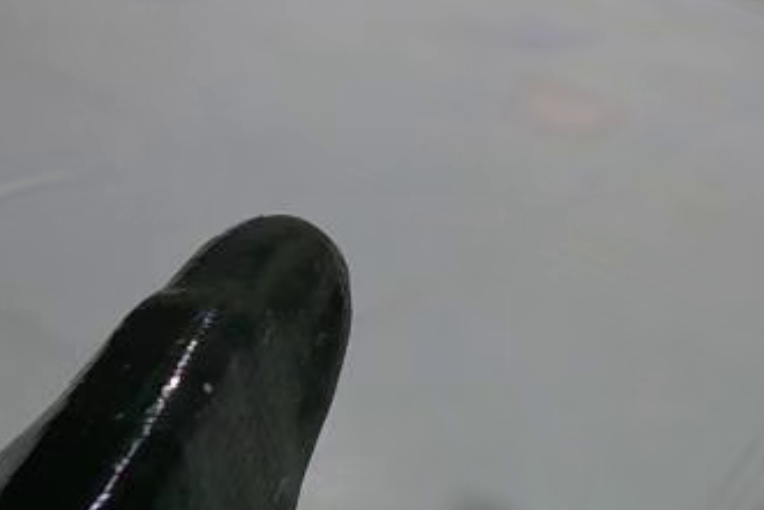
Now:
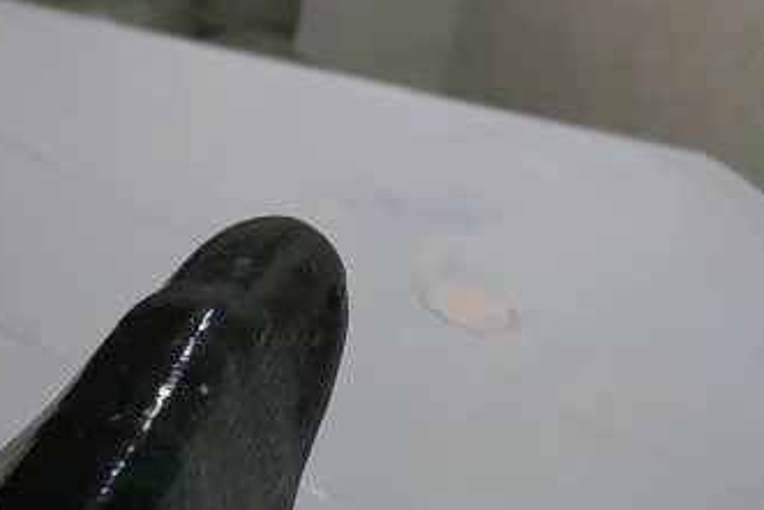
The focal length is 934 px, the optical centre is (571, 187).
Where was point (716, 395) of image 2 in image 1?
out of view
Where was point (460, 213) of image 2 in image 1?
[547, 42]
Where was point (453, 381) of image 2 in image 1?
[555, 174]
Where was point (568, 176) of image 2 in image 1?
[650, 17]
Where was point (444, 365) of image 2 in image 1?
[545, 160]
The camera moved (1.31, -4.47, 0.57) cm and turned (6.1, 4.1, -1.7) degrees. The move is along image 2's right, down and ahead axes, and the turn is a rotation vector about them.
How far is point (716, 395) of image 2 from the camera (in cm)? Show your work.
In image 1: out of view, so can't triangulate
Depth by eye ≈ 45.0 cm
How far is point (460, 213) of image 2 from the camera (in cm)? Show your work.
In image 1: (547, 42)
Lens distortion: small
Corrected for the turn = (547, 42) rotated by (-6.1, -4.1, 1.7) degrees = (483, 141)
Parallax in y = 141 - 213 = -72 px
Pixels from centre = 141 - 187 = -46 px
Depth = (focal length × move down - pixels from centre × move ahead) / parallax = (934 × (-4.47) - (-46) × 0.57) / (-72) = (-4174.98 - (-26.22)) / (-72) = -4148.76 / (-72) = 57.6 cm
